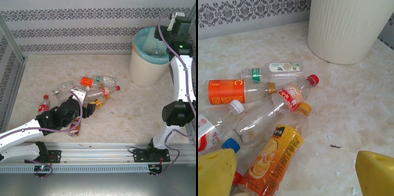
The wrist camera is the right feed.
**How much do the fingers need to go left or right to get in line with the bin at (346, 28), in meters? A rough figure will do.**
0.13 m to the right

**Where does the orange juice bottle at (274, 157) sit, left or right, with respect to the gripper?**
left

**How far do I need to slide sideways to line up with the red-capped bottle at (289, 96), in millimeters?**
14 mm to the left

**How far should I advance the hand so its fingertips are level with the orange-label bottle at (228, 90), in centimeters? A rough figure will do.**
26 cm

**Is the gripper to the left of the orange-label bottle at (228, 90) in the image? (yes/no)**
no

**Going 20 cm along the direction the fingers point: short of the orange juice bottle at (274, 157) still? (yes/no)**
no

